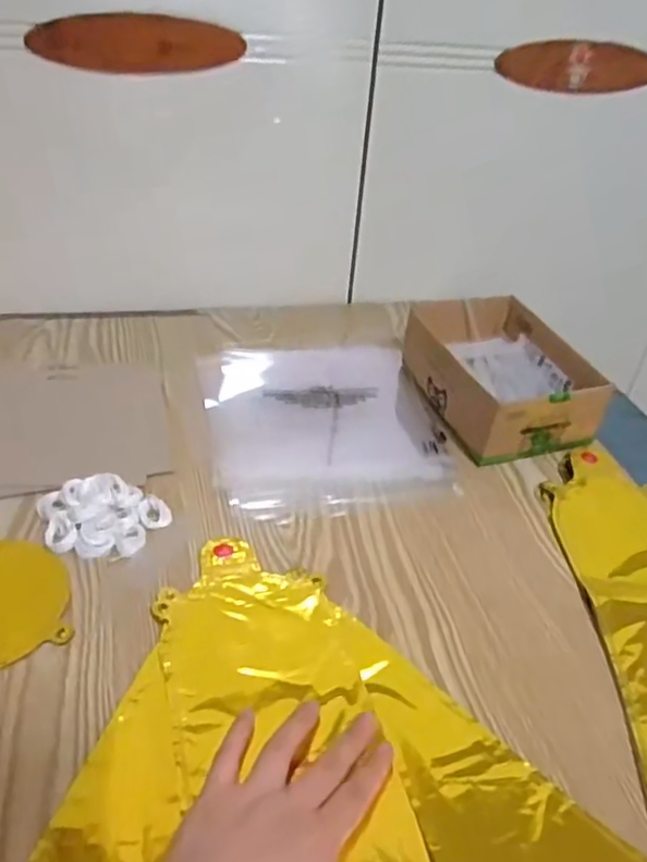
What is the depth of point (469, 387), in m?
0.636
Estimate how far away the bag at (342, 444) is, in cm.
63.6
